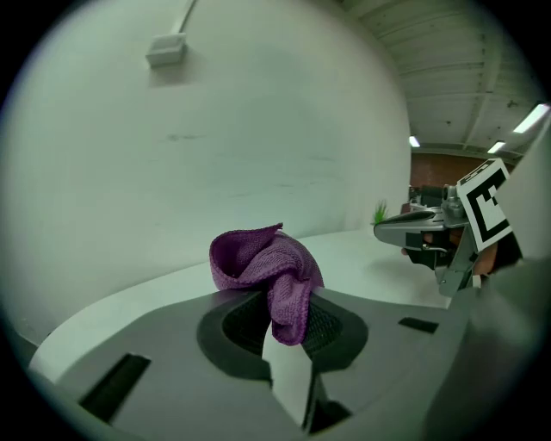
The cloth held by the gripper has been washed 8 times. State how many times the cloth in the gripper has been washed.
The cloth has been washed 8 times.
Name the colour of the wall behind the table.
White
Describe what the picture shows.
A gripper holds a crumpled purple cloth over a white table, with another gripper bearing a black-and-white marker off to the right.
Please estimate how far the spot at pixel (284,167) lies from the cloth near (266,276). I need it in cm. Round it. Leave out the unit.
34
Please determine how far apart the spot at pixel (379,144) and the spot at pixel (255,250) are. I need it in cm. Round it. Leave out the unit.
89
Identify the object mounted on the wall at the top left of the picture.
It is a small white box with a conduit running up from it.
